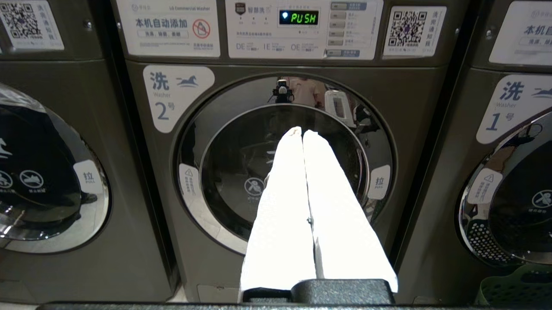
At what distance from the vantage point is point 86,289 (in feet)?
3.21

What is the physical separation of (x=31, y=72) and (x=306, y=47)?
562mm

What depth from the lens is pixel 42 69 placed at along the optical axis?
588 mm

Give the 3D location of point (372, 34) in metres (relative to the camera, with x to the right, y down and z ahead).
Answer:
(0.178, -0.229, 0.533)

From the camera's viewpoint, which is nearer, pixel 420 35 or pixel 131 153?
pixel 420 35

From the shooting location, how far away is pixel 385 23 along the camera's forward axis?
0.53 m

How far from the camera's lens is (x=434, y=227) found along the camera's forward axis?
774 millimetres

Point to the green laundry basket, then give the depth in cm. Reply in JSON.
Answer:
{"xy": [512, 286], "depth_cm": 81.4}

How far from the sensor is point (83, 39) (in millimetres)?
570

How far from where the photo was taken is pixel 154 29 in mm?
536

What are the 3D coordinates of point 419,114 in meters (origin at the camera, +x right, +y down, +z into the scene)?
(0.310, -0.094, 0.626)

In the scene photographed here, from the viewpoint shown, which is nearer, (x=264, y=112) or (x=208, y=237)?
(x=264, y=112)

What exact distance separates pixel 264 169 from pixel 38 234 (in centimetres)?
70.2

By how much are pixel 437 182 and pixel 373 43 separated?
15.53 inches

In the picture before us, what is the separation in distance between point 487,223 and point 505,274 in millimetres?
208

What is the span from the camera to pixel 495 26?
52.7 cm

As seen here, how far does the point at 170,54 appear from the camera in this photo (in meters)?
0.56

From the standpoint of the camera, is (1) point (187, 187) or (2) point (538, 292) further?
(2) point (538, 292)
